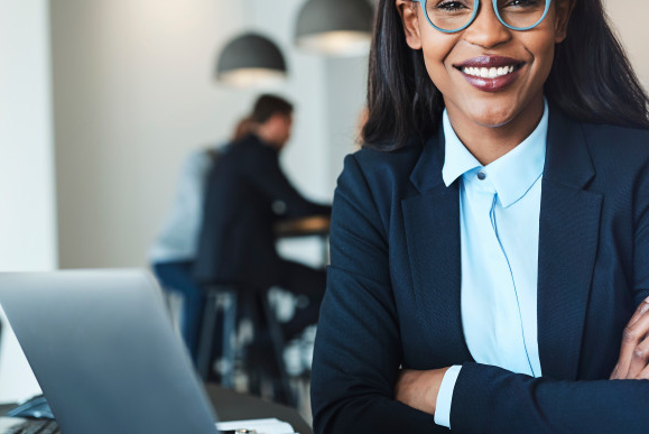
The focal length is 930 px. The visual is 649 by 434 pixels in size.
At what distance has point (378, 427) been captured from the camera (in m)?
1.09

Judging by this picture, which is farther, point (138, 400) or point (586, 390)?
point (586, 390)

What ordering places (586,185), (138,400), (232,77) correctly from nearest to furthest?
(138,400)
(586,185)
(232,77)

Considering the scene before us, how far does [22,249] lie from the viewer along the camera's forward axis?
4791 millimetres

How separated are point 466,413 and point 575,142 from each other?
44cm

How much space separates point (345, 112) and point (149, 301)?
6.99m

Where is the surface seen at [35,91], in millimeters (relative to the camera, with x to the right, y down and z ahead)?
(-1526, -662, 4926)

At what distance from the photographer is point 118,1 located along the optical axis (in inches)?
275

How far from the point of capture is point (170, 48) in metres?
7.14

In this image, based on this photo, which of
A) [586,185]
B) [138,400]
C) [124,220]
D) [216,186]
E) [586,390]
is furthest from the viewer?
[124,220]

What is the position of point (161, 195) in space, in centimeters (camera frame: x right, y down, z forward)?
(-123, -16, 706)

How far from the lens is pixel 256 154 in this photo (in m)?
4.55

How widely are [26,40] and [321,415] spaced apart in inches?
168

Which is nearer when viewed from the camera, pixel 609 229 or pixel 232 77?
pixel 609 229

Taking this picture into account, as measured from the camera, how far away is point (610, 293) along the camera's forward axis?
118 centimetres

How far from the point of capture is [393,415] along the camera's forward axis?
1110mm

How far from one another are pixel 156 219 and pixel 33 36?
2.31 m

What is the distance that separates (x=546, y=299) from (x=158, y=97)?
6.18m

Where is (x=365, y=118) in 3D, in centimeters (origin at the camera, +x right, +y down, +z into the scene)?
(7, -15, 145)

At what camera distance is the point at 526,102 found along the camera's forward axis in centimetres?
128

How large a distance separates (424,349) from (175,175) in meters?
6.01

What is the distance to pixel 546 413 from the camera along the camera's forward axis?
1.03 meters

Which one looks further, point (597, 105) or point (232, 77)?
point (232, 77)
